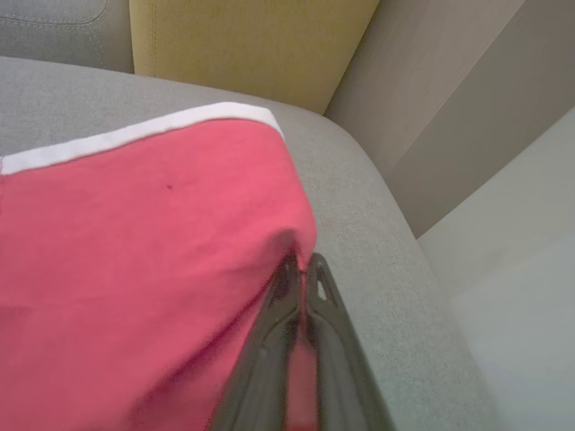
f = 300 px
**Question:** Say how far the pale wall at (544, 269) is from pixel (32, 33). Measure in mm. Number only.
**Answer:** 811

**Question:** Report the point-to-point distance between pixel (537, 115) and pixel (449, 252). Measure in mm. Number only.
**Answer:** 293

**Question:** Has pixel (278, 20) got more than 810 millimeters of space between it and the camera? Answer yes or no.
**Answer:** no

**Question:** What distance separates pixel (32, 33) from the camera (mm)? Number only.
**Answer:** 384

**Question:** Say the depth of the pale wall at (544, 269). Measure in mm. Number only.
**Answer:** 450

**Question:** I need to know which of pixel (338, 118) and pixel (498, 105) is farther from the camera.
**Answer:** pixel (338, 118)

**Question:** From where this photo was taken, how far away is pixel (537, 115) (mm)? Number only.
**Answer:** 417

